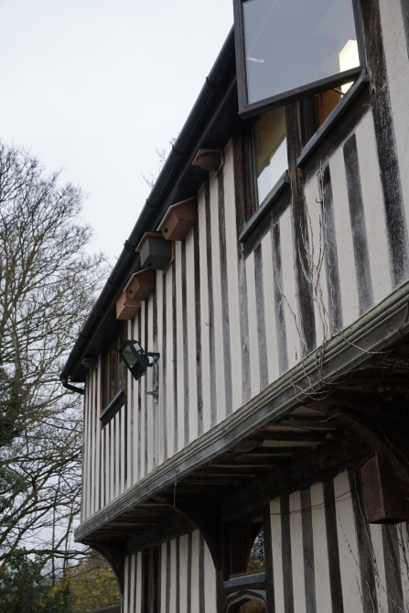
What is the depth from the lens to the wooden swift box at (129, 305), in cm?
820.3
